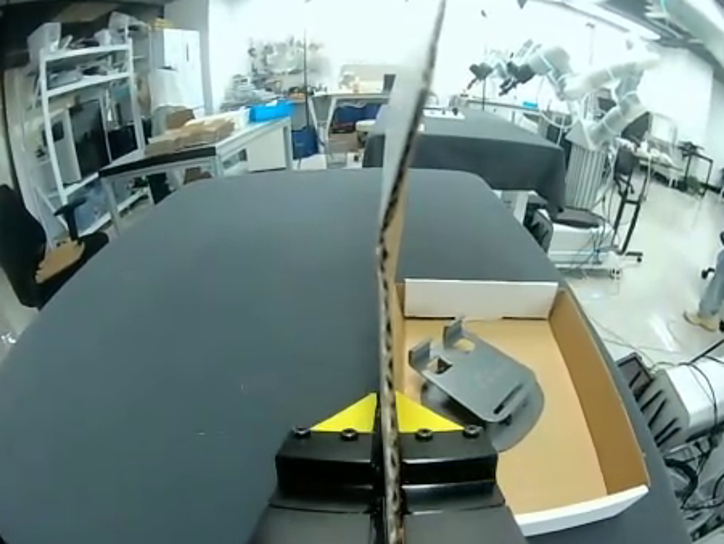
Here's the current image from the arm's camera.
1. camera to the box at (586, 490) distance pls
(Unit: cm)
Roughly 13.8 centimeters from the viewpoint.
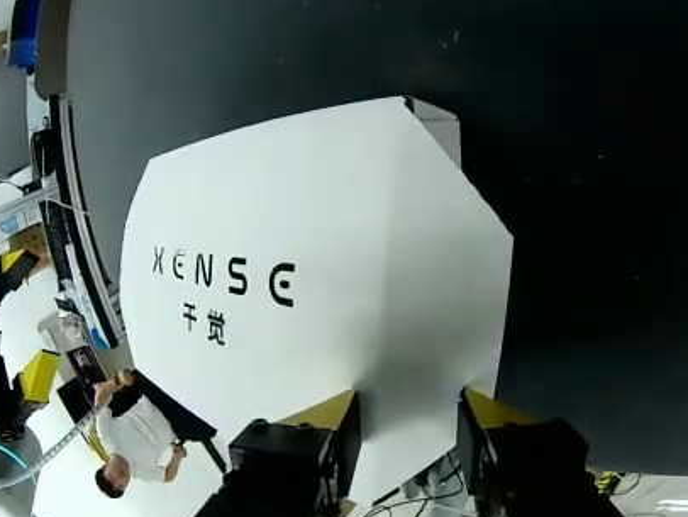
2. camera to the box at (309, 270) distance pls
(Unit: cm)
Roughly 12.2 centimeters from the viewpoint.
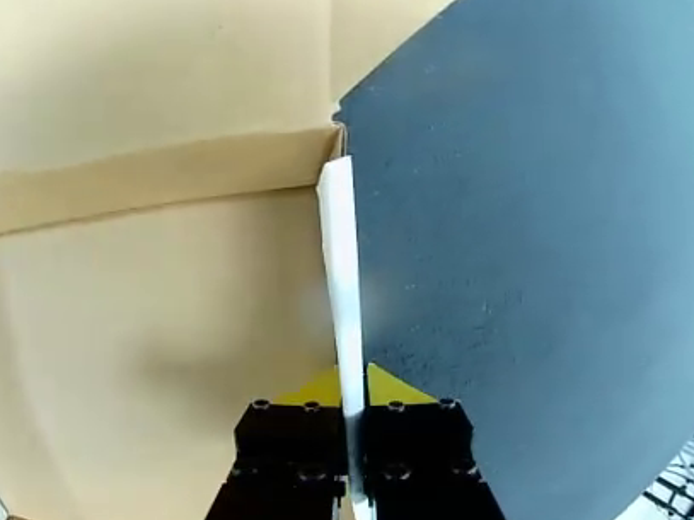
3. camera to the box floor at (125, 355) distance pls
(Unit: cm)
Roughly 9.6 centimeters from the viewpoint.
